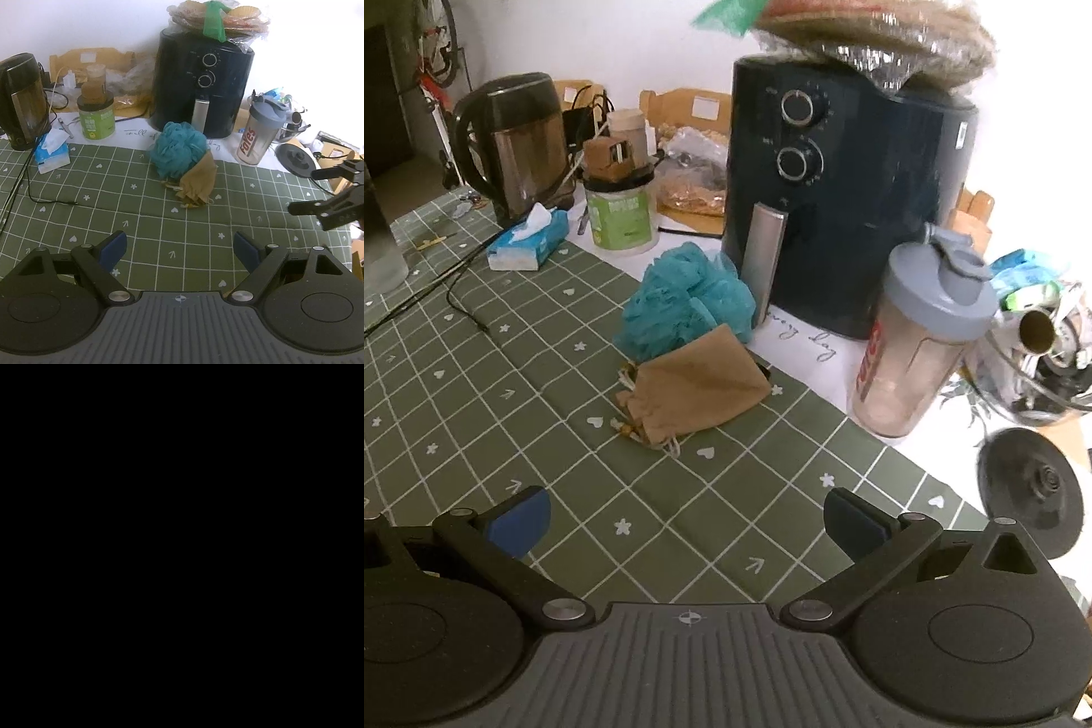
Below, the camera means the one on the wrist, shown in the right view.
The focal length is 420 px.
* **distance camera to the tissue pack located at (532, 238):** 20.0 inches
* **which nearer the green checked tablecloth located at (470, 392) vs the surface at (622, 302):** the green checked tablecloth located at (470, 392)
* **the shaker bottle located at (918, 342) depth (from camera):** 10.6 inches
* **the black air fryer located at (840, 190) camera distance:** 13.2 inches
* **the tan drawstring pouch located at (700, 386) depth (from camera):** 14.4 inches
* **less depth (the kettle located at (516, 146) vs the surface at (563, 500)):** the surface at (563, 500)
* **the surface at (1009, 137) distance to camera:** 16.9 inches
